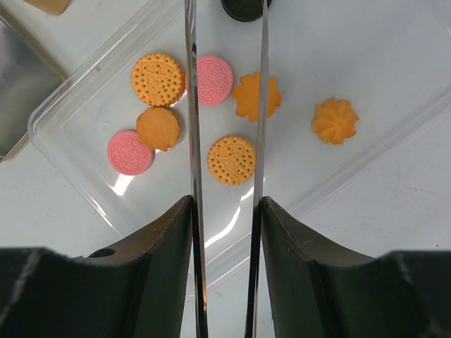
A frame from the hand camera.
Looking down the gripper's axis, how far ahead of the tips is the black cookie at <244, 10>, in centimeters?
17.8 centimeters in the pointing direction.
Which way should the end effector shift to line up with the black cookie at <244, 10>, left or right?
My answer: right.
